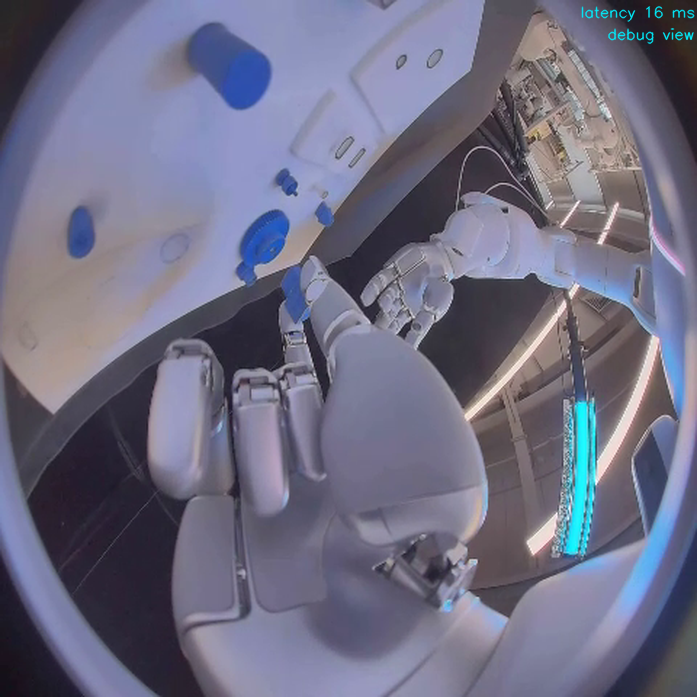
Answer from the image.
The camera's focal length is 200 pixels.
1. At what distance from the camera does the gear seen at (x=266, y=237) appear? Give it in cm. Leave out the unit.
18.1
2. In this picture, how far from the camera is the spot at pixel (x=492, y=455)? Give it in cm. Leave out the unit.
222.9
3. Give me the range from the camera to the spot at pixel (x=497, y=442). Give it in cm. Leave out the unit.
227.4
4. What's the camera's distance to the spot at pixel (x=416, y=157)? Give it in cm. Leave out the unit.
32.2
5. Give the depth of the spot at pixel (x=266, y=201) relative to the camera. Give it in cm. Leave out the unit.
15.6
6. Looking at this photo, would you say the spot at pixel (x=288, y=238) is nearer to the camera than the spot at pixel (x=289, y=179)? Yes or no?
no
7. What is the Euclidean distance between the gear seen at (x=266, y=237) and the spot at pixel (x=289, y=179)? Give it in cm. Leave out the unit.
5.7
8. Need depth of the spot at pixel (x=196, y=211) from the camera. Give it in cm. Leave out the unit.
10.0
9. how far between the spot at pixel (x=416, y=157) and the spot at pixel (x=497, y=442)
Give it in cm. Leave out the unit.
326.2
